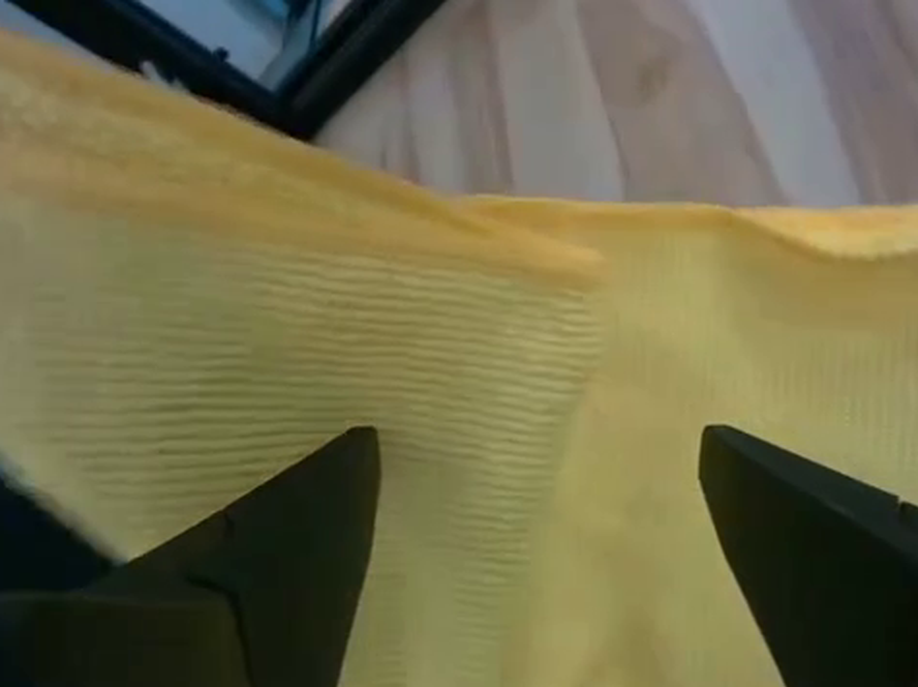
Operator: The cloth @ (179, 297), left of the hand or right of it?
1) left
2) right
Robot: 1
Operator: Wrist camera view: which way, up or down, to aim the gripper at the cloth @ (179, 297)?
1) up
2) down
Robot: 1
